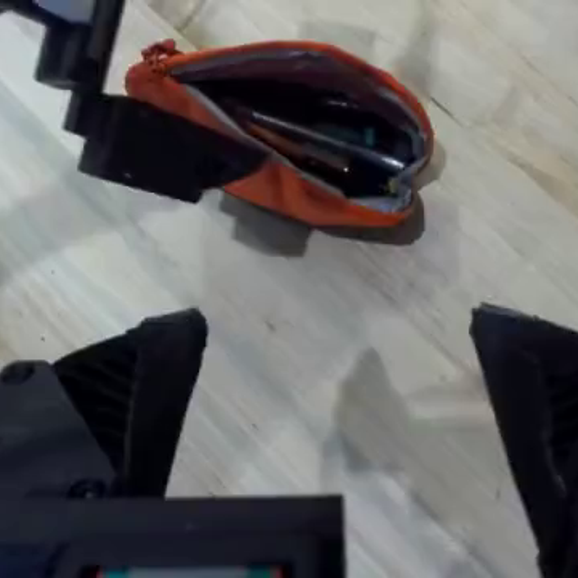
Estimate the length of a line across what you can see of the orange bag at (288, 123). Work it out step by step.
Physical span ≈ 21.1 cm
Edges: (132, 66), (420, 171)
Span in pixels = √((420 - 132)² + (171 - 66)²) = 307 px
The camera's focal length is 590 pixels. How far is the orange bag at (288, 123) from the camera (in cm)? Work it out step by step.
Distance = focal length · physical span / span in pixels = 590 · 21.1 / 307 = 40.6 cm
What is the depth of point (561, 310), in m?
0.41
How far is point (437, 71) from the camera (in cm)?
44.5
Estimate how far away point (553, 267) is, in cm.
41.5
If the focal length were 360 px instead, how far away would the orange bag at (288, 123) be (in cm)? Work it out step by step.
Distance = focal length · physical span / span in pixels = 360 · 21.1 / 307 = 24.7 cm
